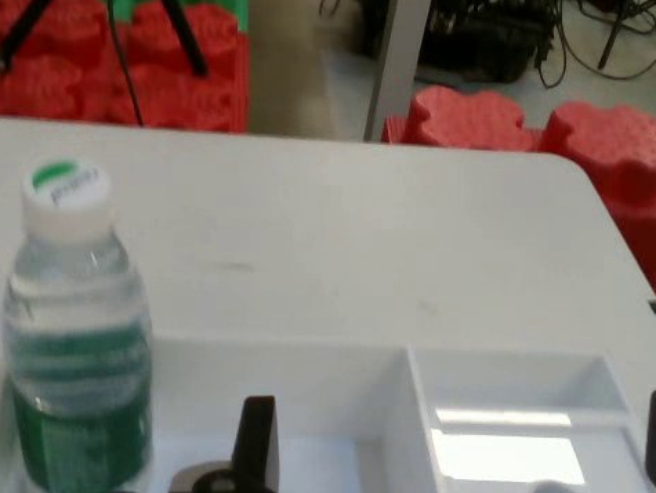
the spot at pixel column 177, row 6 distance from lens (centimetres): 81
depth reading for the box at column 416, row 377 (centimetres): 41
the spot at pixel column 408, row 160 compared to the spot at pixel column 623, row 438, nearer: spot at pixel column 623, row 438
